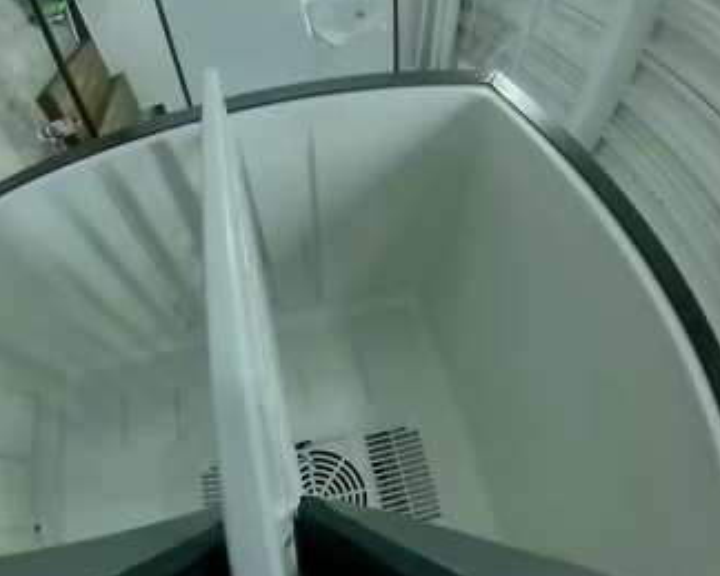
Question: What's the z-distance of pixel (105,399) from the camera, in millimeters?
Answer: 254 millimeters.

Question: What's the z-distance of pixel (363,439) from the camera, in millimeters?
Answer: 266 millimeters.

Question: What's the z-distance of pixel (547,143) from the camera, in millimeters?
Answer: 164 millimeters.

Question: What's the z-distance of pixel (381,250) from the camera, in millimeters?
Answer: 273 millimeters.

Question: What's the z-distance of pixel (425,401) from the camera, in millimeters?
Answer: 289 millimeters.

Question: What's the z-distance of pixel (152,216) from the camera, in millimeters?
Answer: 181 millimeters.

